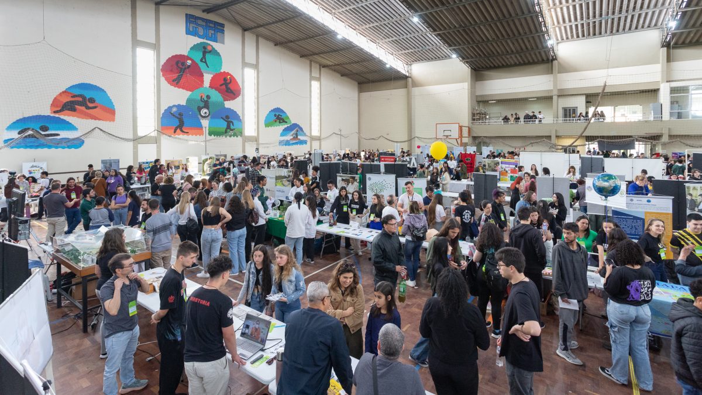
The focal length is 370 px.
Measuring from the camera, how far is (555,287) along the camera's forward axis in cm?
385

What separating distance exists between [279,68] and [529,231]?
19.8m

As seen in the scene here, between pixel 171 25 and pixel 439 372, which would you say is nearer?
pixel 439 372

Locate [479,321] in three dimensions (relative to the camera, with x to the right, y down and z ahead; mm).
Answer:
(867, 831, 2508)

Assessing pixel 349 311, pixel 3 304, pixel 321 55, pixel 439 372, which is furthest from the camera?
pixel 321 55

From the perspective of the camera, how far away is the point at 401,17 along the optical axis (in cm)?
1809

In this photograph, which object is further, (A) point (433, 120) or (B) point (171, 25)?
(A) point (433, 120)

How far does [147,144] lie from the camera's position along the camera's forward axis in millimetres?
15633

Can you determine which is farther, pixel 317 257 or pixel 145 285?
pixel 317 257

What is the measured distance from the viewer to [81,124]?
13.6 m

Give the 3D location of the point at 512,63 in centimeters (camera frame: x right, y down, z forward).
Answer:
(991, -819, 2288)

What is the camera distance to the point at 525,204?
6223 mm

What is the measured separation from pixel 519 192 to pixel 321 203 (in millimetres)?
4691

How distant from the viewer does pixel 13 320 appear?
182 centimetres

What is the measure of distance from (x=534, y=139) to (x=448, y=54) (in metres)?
7.52

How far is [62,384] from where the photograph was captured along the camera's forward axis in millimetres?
3582

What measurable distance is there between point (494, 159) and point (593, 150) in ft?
29.0

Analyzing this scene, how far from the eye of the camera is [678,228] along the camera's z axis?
6.77 meters

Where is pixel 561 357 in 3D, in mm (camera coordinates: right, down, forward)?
(2238, 1709, 3971)

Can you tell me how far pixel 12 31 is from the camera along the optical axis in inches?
463

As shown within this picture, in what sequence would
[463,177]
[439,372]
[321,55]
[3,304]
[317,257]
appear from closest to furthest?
1. [3,304]
2. [439,372]
3. [317,257]
4. [463,177]
5. [321,55]

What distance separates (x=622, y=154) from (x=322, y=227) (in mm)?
16773

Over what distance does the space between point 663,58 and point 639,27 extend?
2007 mm
